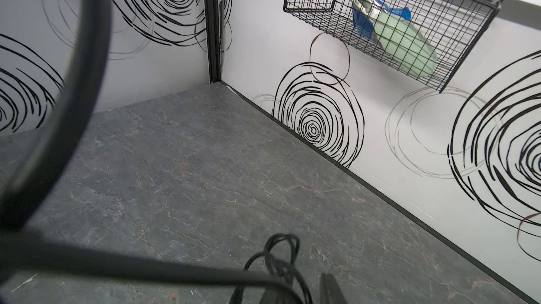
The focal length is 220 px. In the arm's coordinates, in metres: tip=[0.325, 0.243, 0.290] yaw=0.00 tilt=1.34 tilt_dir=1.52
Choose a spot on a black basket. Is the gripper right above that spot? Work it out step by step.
Black basket: pixel (452, 16)
Going straight down, the gripper lands: below the image
Gap right in the image: about 0.228 m
Gap up in the image: about 0.362 m
Image right, in the arm's axes = (cos(yaw), sin(yaw)) = (cos(0.00), sin(0.00)) = (1.000, 0.000)
Image up, in the arm's axes = (-sin(yaw), cos(yaw)) = (0.000, 1.000)
Move = gap right * image right + gap up * image up = 0.228 * (1.000, 0.000) + 0.362 * (0.000, 1.000) = (0.228, 0.362) m
Target = tip + move = (0.325, 0.243) + (0.228, 0.362) = (0.553, 0.605) m
Distance to move = sqrt(0.228^2 + 0.362^2) = 0.428 m
Lined up (within 0.02 m)? 0.428 >= 0.02, so no
